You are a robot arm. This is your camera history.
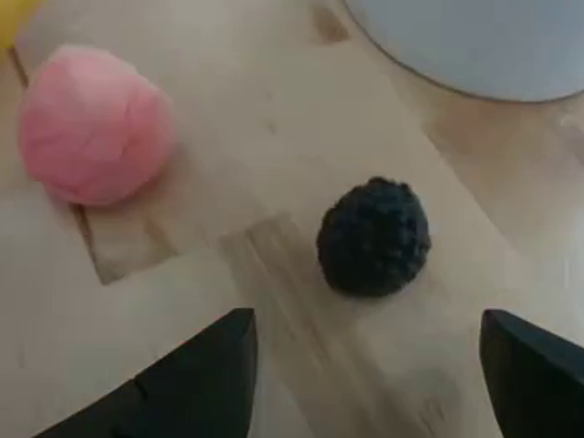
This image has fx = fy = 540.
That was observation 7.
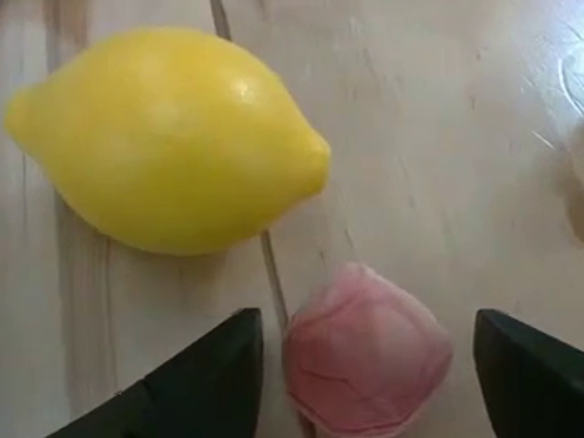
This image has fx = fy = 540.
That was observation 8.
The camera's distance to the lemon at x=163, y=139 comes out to 9.5 cm.
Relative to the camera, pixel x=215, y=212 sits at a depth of 10.1 cm.
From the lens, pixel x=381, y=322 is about 9.1 cm away.
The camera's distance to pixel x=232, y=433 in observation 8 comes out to 8.2 cm.
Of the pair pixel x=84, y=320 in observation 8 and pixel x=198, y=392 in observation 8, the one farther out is pixel x=84, y=320 in observation 8.
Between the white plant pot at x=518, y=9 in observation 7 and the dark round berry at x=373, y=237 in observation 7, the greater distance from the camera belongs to the white plant pot.
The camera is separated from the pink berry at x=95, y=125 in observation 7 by 10.9 cm.
